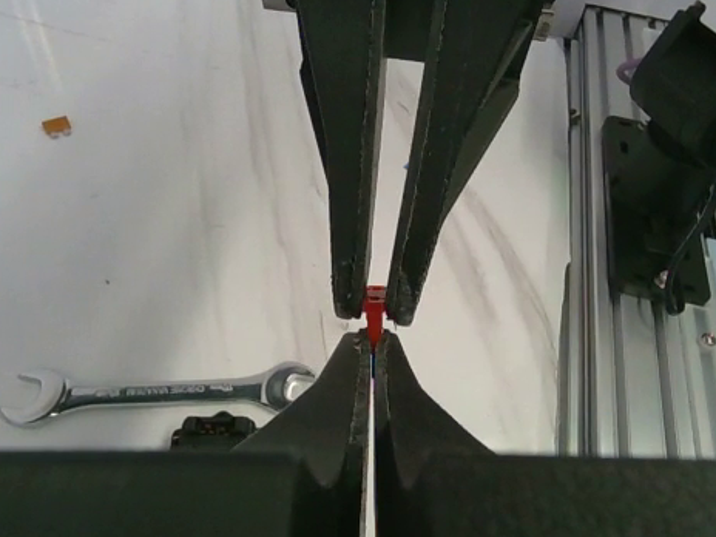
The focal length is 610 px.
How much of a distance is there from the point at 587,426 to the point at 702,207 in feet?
0.661

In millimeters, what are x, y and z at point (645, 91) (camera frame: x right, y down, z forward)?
(195, -120, 402)

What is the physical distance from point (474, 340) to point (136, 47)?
0.410 meters

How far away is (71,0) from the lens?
59.5 centimetres

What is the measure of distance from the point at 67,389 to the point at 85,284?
2.99 inches

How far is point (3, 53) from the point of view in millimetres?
534

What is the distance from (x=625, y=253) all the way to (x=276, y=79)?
329mm

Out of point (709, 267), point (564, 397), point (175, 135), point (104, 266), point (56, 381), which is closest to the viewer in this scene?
point (56, 381)

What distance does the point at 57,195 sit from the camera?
43.7 cm

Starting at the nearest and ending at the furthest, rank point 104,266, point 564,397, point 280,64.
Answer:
1. point 564,397
2. point 104,266
3. point 280,64

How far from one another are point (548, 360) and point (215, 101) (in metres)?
0.343

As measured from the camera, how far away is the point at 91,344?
14.33 inches

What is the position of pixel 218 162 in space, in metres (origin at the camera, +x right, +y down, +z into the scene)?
(-0.108, -0.082, 0.471)

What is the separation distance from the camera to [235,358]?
36.7cm

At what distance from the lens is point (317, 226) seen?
43.9cm

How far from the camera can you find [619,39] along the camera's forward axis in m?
0.639

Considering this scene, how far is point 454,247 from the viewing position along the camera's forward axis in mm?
437

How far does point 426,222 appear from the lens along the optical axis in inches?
5.11

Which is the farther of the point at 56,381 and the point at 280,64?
the point at 280,64

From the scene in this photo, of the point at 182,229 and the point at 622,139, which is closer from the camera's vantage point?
the point at 182,229

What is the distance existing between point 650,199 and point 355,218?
1.295 ft

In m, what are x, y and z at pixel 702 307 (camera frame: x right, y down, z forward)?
(0.244, 0.028, 0.418)

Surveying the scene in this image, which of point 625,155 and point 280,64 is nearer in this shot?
point 625,155
